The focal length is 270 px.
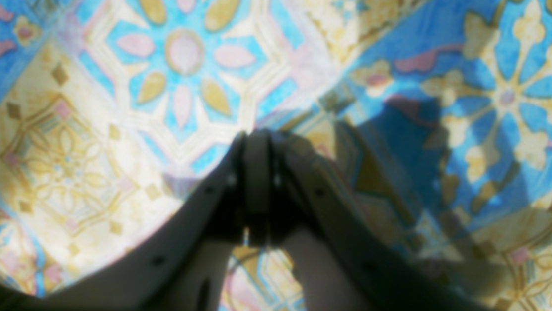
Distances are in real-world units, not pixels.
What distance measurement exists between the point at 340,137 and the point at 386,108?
0.065 feet

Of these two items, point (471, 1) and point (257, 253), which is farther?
point (257, 253)

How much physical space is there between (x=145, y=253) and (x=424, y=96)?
0.344ft

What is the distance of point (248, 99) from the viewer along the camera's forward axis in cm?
10.9

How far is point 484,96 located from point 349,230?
7.8cm

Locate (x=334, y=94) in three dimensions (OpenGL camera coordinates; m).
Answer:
(0.022, 0.023, -0.106)

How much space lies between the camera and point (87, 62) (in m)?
0.111

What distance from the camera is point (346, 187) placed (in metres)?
0.115

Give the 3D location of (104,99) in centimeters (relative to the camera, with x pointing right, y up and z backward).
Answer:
(-7.4, 2.4, -11.4)

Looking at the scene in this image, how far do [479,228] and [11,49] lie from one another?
0.706 ft

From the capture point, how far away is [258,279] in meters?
0.133

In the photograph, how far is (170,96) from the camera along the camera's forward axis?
11.1 cm

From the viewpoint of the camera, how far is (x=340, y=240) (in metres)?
0.065

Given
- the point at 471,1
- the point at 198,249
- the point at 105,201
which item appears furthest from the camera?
the point at 105,201

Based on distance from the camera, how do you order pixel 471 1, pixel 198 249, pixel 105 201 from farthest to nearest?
1. pixel 105 201
2. pixel 471 1
3. pixel 198 249

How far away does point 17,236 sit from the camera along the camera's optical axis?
0.140 metres

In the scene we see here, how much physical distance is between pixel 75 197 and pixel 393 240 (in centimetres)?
15.2

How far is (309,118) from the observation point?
109 mm

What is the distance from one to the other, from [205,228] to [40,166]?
0.115 metres

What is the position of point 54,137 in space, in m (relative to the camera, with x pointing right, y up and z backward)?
(-0.104, 0.008, -0.122)

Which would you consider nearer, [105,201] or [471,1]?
[471,1]

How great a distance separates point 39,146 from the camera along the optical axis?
0.124 meters

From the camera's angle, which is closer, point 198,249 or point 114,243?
point 198,249
